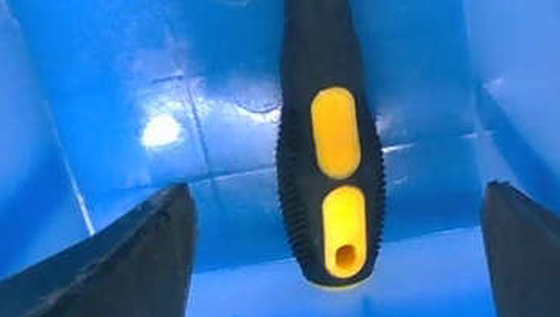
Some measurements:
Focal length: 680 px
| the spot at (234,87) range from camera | 20.6 cm |
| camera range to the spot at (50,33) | 20.2 cm |
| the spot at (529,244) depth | 11.1 cm |
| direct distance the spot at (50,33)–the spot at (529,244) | 15.0 cm |
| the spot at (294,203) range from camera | 19.4 cm |
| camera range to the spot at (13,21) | 19.9 cm |
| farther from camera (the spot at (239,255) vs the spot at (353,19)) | the spot at (239,255) |
